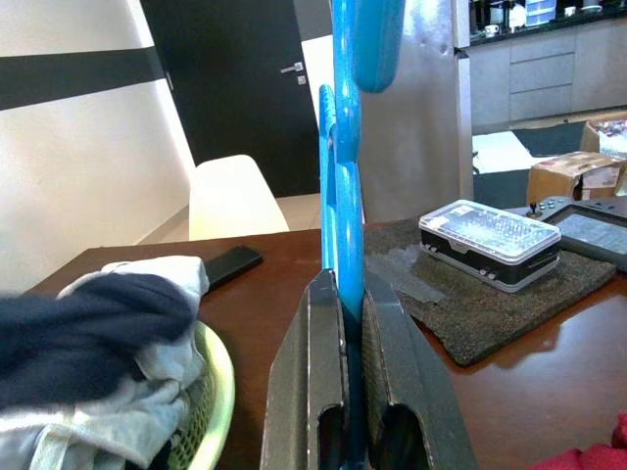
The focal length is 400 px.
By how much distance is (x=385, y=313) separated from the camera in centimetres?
8.3

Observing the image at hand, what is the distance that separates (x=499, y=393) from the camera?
330 millimetres

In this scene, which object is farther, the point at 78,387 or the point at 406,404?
the point at 78,387

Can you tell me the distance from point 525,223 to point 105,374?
429mm

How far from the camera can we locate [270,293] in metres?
0.538

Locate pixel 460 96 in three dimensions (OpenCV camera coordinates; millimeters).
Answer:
(523, -485, 1423)

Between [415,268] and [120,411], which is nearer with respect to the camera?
[120,411]

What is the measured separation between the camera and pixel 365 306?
8.7 centimetres

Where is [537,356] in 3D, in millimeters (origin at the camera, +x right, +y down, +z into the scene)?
(200, 114, 354)

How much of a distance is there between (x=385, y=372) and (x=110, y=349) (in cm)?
22.9

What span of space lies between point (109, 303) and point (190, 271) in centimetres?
12.5

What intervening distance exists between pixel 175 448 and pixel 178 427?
1.5 cm

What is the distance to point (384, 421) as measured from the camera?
6.7 centimetres

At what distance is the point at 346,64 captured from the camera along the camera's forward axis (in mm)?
96

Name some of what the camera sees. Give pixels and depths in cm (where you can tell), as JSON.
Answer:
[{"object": "dark mat", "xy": [490, 312], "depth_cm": 40.0}, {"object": "handheld controller", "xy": [589, 226], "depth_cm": 47.2}, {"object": "clear plastic case", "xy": [490, 243]}]

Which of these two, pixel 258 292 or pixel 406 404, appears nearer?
pixel 406 404

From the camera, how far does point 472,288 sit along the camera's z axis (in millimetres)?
437

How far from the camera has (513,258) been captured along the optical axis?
0.397 m
